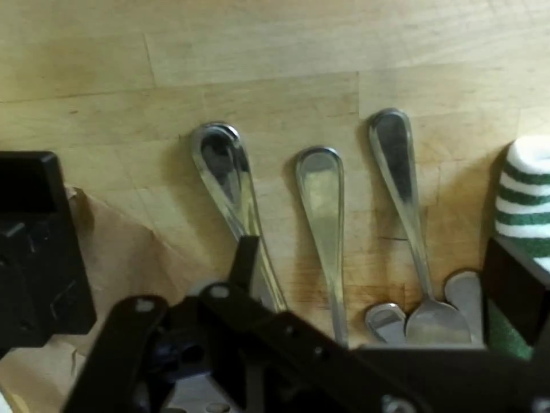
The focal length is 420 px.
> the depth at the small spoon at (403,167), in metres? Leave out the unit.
0.201
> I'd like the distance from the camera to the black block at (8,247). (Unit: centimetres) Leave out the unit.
17.3
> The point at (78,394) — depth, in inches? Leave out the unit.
3.2
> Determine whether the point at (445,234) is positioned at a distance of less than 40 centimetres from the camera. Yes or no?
Yes.
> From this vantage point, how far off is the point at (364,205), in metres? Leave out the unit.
0.212
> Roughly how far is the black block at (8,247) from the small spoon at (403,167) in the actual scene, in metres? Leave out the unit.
0.175
